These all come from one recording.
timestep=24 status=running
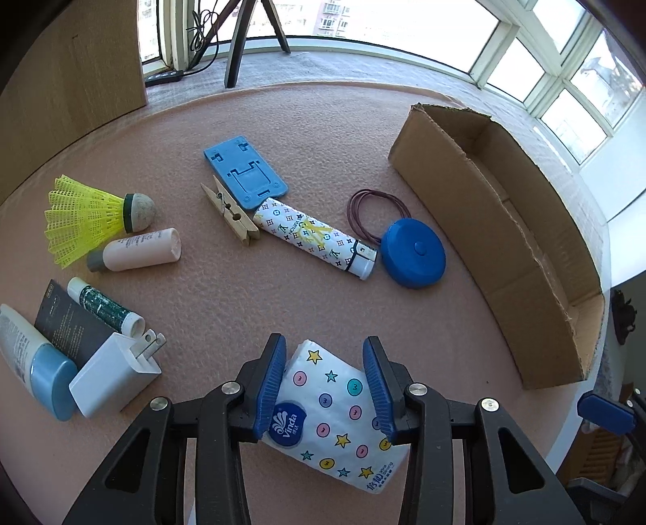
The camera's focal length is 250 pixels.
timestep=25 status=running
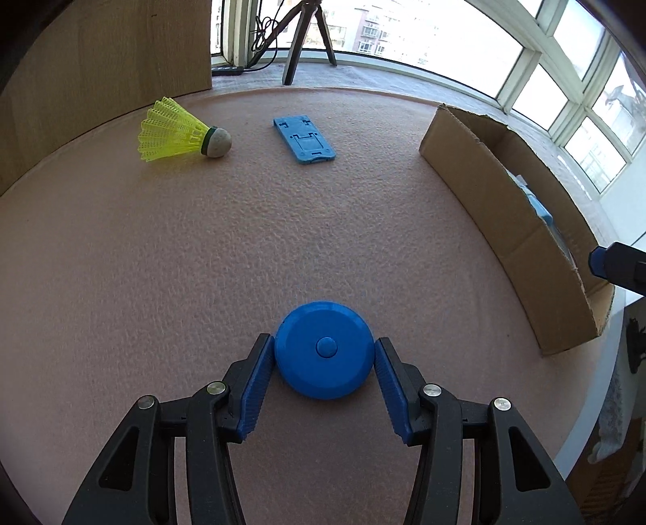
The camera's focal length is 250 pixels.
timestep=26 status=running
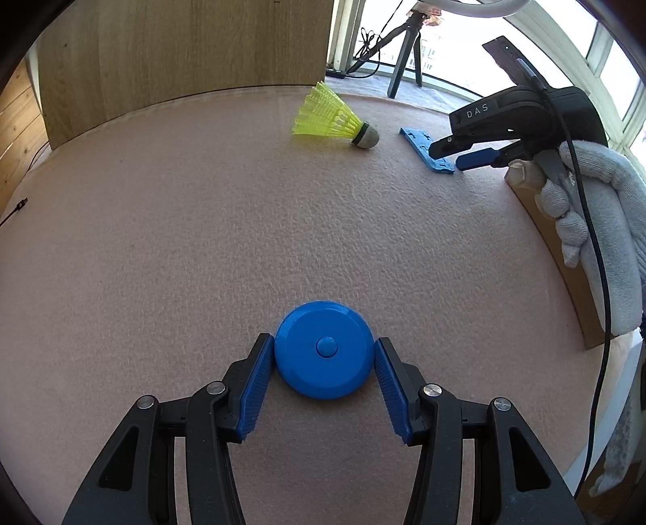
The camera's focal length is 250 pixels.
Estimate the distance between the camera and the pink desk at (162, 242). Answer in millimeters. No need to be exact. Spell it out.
one hundred forty-five millimetres
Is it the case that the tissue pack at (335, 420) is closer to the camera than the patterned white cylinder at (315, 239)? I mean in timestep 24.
yep
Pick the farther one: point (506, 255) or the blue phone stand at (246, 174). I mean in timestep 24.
the blue phone stand at (246, 174)
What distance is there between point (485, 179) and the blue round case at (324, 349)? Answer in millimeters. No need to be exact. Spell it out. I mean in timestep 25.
one hundred ninety-two millimetres
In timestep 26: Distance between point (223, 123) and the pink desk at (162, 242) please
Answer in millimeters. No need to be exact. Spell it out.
one hundred sixty-seven millimetres
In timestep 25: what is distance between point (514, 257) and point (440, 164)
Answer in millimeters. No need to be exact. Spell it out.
one hundred eighteen millimetres
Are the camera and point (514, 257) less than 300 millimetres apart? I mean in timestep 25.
yep
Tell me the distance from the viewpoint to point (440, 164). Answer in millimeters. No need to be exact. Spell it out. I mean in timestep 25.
two hundred sixteen millimetres
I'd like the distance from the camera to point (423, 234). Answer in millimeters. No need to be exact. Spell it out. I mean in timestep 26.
one hundred seventy-eight millimetres
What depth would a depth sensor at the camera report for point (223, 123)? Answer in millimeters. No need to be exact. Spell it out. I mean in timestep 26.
two hundred twenty-four millimetres
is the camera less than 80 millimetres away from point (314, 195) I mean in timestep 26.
nope
